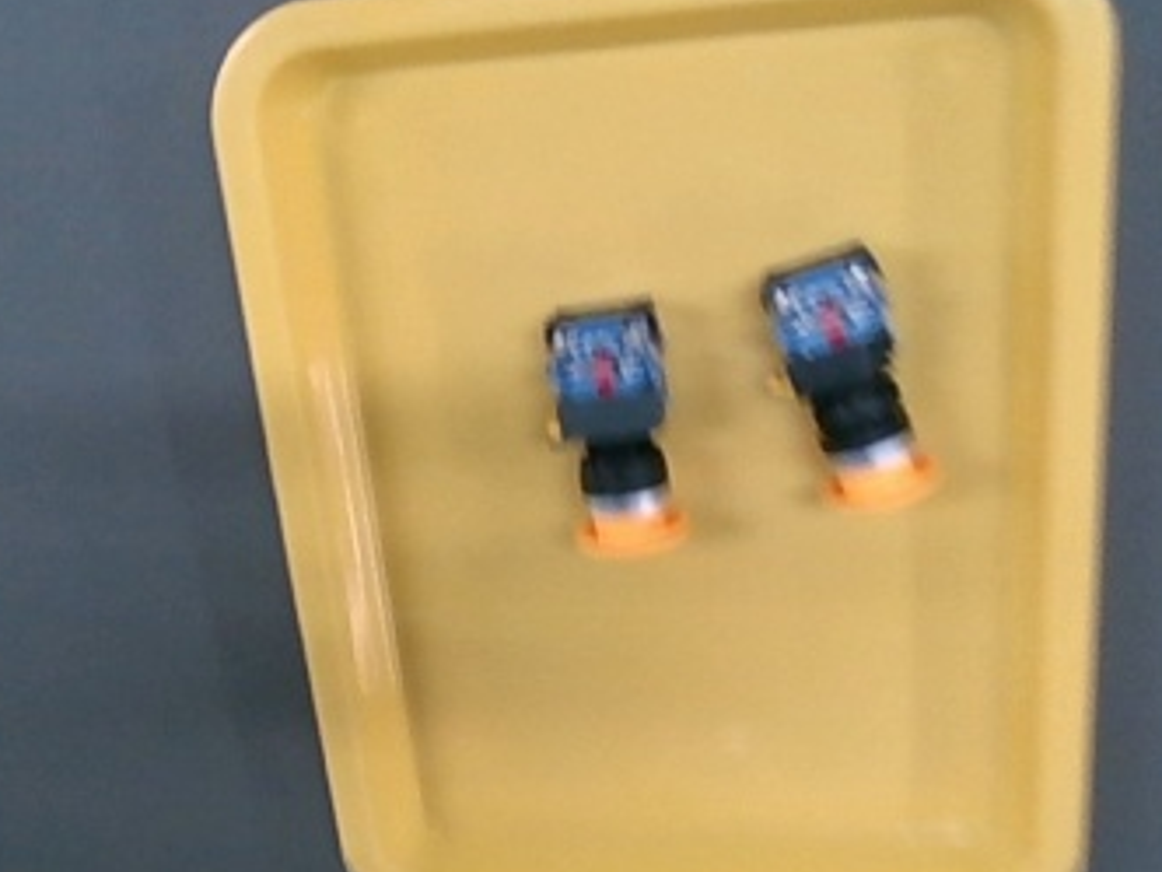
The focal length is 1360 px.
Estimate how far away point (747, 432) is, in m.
0.46
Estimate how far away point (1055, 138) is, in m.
0.39
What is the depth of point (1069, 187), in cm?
38.7
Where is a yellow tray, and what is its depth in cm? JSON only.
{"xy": [806, 723], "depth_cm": 49.2}
